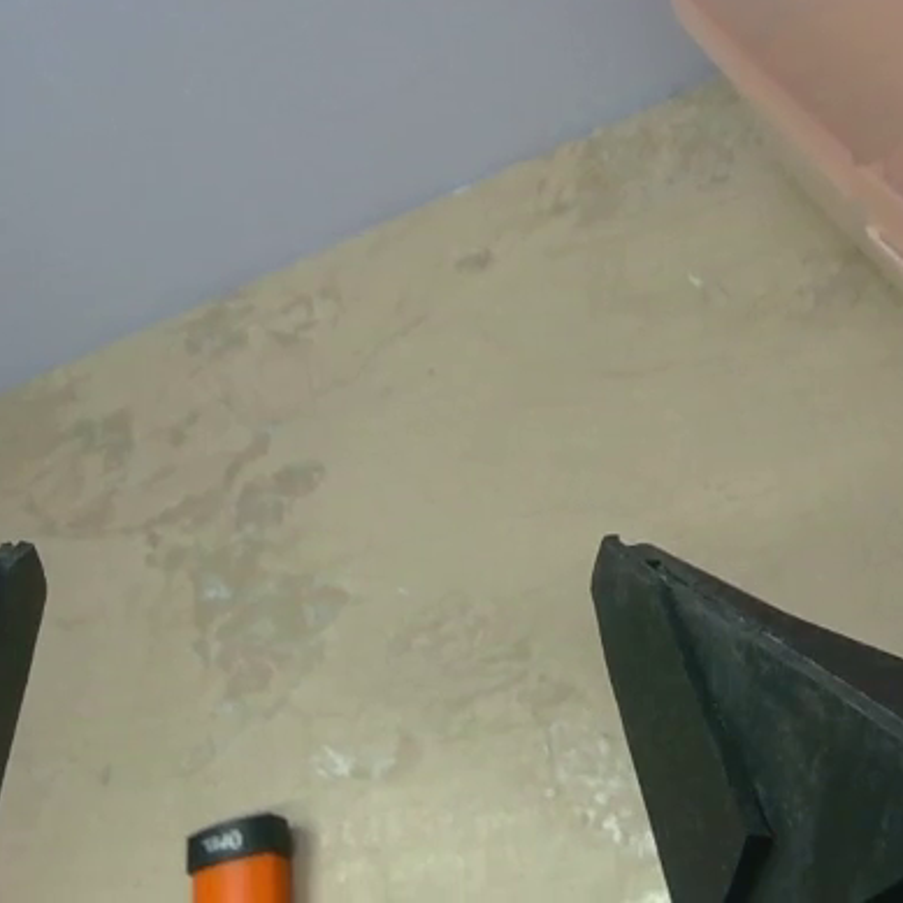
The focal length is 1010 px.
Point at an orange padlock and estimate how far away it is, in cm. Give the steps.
Location: (242, 850)
Opposite edges: (186, 857), (291, 857)
Apparent size = 291 - 186 = 105 px
Actual size ≈ 4.7 cm
Depth = focal length * actual size / apparent size = 1010 * 4.7 / 105 = 45.2 cm
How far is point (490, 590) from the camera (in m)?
0.457
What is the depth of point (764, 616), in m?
0.104
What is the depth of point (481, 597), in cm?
45.8
